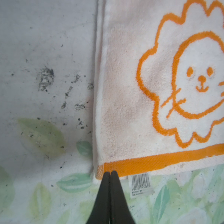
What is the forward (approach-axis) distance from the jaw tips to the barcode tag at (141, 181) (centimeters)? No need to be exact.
Roughly 3 cm.

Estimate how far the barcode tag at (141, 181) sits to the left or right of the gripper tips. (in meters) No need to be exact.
Approximately 0.04 m right.

